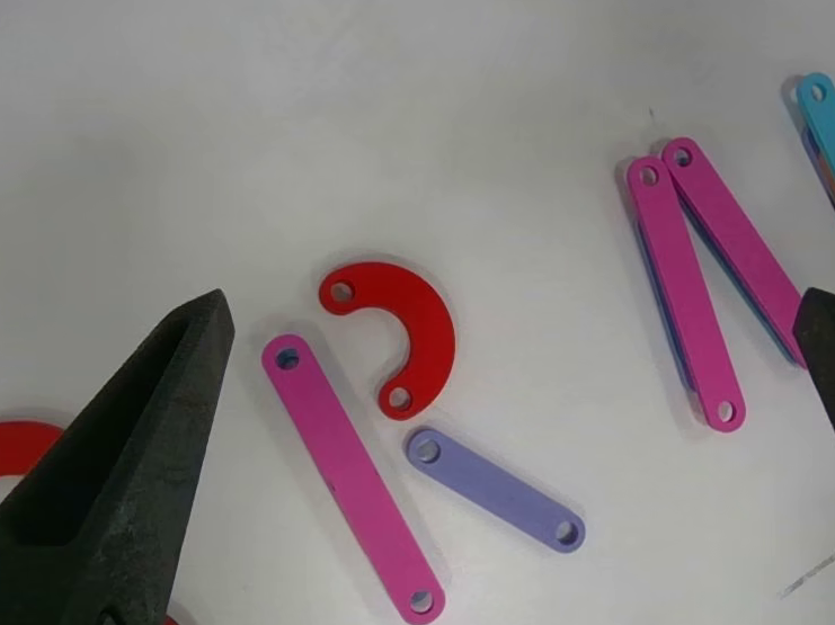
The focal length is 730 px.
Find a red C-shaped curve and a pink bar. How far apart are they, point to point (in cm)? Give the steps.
Red C-shaped curve: at (376, 285), depth ≈ 30.4 cm
Pink bar: at (292, 367), depth ≈ 29.0 cm
Gap across the image ≈ 4.7 cm
Depth gap = 30.4 - 29.0 = 1.4 cm
Total distance = √(gap across the image² + depth gap²) = √(4.7² + 1.4²) = 4.9 cm
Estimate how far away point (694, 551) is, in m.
0.333
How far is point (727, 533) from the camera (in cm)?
33.7
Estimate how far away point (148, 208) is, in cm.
29.2
